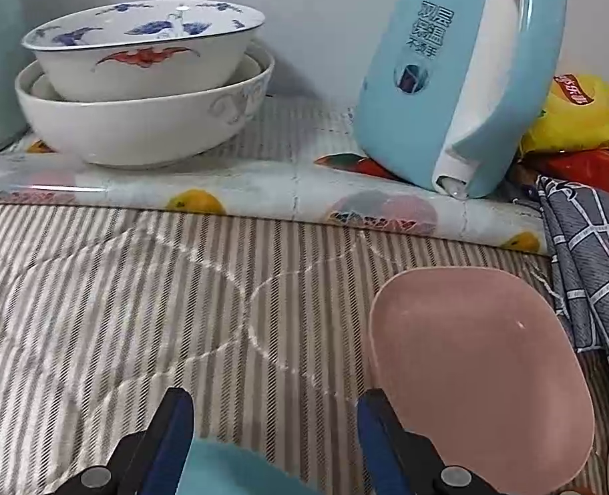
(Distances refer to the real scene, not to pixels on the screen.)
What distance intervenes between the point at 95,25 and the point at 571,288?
44.2cm

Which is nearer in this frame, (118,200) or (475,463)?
(475,463)

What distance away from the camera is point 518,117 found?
0.212 metres

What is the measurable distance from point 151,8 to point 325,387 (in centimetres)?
35.0

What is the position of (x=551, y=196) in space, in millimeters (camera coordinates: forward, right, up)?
(276, 191, 44)

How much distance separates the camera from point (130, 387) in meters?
0.184

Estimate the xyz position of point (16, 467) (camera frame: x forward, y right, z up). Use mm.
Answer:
(141, -139, -103)

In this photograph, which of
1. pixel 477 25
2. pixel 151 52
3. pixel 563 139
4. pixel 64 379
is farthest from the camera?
pixel 563 139

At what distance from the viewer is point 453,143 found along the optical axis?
0.895 feet

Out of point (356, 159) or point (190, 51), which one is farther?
point (356, 159)

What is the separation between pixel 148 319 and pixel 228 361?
51mm

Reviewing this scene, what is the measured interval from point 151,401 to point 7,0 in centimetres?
33.3

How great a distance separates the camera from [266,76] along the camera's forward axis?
261 millimetres

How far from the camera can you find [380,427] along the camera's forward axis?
0.095 metres

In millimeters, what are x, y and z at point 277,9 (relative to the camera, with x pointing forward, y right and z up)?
(348, -22, 231)

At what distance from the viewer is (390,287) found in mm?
225

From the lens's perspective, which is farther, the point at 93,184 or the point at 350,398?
the point at 93,184

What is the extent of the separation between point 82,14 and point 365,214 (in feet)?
0.972

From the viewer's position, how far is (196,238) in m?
0.257

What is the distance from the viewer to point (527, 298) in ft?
0.797

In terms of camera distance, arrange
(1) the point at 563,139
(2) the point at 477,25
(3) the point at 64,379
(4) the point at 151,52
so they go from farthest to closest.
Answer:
1. (1) the point at 563,139
2. (2) the point at 477,25
3. (4) the point at 151,52
4. (3) the point at 64,379

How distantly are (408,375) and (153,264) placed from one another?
16.4 centimetres

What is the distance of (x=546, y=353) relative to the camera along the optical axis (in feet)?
0.753
